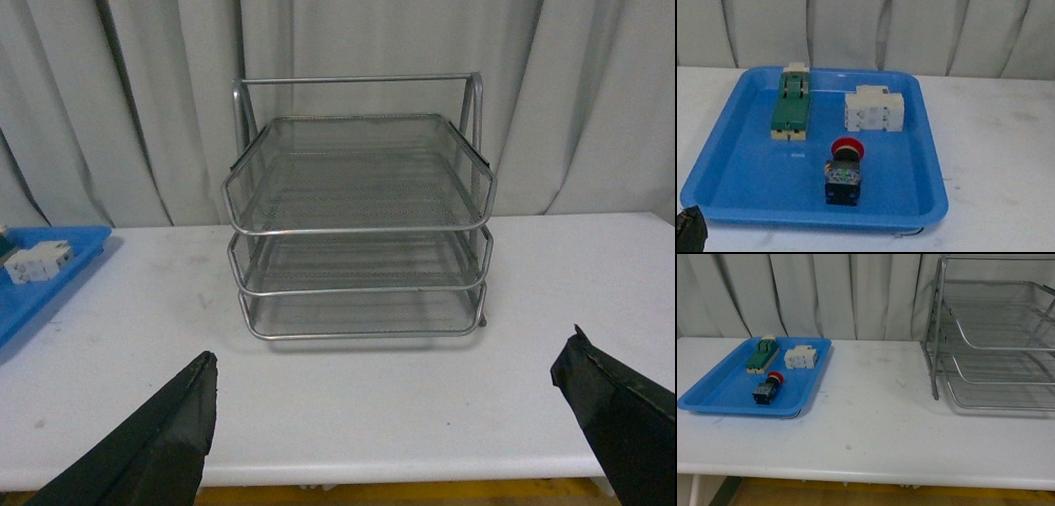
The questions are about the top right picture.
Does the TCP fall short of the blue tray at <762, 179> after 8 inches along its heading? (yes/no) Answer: Yes.
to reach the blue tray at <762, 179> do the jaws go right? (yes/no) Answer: No.
